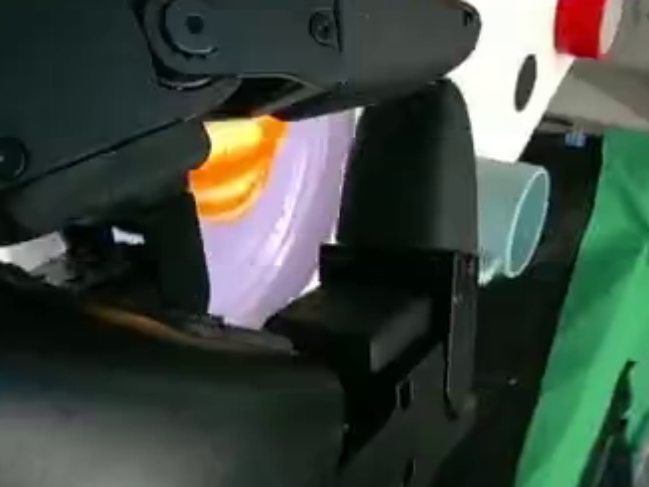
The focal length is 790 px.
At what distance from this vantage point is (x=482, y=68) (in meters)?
0.65

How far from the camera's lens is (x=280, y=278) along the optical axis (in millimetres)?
419

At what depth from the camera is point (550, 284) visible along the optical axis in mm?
1077

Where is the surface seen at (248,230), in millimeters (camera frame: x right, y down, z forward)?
(-38, -7, 404)

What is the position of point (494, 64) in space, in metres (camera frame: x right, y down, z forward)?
(0.147, -0.155, 0.667)

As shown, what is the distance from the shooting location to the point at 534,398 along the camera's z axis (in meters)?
0.98

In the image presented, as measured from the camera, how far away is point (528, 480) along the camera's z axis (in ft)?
3.03

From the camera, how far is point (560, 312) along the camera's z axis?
1051 millimetres

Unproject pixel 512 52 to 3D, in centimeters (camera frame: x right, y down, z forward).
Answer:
(17.1, -17.4, 70.0)

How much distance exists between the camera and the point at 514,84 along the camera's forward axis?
73.0 cm

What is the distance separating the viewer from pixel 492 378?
1.00 meters

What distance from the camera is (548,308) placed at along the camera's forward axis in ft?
3.46
